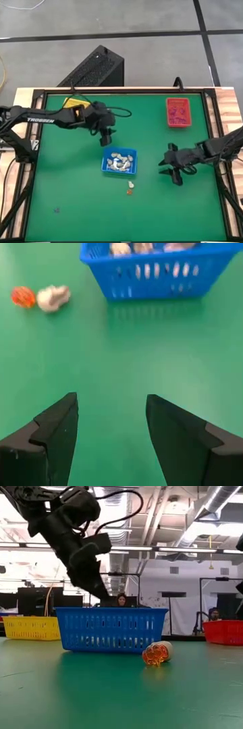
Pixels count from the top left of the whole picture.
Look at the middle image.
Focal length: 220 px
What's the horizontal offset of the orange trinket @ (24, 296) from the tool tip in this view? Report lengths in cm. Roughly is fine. 8cm to the left, roughly.
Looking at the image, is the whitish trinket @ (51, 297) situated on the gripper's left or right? Left, that's it.
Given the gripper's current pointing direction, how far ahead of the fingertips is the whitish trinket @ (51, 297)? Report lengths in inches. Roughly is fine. 5in along the approach axis.
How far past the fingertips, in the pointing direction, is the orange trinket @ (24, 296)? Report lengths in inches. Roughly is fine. 5in or so.
